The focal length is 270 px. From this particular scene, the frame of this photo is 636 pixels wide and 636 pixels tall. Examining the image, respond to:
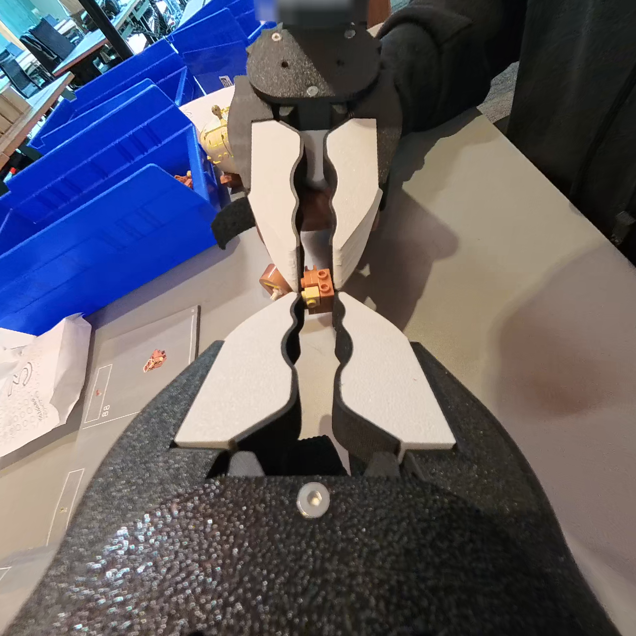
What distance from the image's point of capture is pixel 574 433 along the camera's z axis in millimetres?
138

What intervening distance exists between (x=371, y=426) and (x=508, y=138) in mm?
307

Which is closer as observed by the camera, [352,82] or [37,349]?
[352,82]

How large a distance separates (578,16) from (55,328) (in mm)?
495

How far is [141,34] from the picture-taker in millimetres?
3403

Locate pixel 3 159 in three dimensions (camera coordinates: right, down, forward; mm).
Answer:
(-1697, -853, 1438)

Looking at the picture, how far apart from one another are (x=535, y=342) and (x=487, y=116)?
0.809 feet

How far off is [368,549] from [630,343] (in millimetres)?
195

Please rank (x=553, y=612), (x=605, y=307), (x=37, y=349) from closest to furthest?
(x=553, y=612) < (x=605, y=307) < (x=37, y=349)

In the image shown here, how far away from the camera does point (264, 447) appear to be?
2.69 inches

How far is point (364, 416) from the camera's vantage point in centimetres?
6.8

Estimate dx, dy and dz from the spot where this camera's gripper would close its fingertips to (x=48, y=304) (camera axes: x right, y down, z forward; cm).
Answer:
(-30.0, -0.4, 15.6)

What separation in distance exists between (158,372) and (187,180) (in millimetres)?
294

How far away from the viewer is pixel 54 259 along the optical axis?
257 millimetres

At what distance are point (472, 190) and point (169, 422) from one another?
26.9cm

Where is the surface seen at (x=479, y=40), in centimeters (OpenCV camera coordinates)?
(14.3, -24.6, 23.6)

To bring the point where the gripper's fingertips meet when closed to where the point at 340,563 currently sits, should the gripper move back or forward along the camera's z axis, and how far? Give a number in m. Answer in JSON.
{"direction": "back", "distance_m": 0.101}

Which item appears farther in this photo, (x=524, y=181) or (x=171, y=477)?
(x=524, y=181)

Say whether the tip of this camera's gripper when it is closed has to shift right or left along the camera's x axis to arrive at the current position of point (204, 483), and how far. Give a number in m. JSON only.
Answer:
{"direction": "left", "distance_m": 0.022}

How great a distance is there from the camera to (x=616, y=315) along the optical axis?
0.506 feet

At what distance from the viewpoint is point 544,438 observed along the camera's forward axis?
141 millimetres

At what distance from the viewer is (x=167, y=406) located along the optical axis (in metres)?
0.071

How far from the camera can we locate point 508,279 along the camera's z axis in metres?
0.184

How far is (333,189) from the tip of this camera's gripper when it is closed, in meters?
0.060

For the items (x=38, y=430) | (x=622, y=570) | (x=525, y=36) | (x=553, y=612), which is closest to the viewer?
(x=553, y=612)

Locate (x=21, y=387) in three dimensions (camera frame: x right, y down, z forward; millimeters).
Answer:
(-296, 69, 266)

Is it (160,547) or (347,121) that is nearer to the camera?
(160,547)
